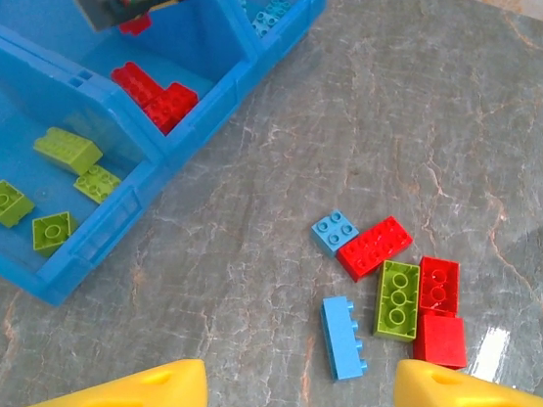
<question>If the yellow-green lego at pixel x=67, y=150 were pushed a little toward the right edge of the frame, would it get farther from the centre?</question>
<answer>no</answer>
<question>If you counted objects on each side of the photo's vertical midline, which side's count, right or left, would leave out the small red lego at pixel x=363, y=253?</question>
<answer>left</answer>
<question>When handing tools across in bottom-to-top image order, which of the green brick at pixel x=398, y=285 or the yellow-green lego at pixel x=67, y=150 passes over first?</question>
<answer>the green brick</answer>
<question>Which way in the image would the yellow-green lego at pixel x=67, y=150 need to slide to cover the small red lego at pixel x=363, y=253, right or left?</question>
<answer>right</answer>
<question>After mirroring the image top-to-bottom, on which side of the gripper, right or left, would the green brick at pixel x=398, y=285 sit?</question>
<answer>right</answer>
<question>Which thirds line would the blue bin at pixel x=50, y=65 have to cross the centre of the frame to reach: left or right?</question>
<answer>right</answer>
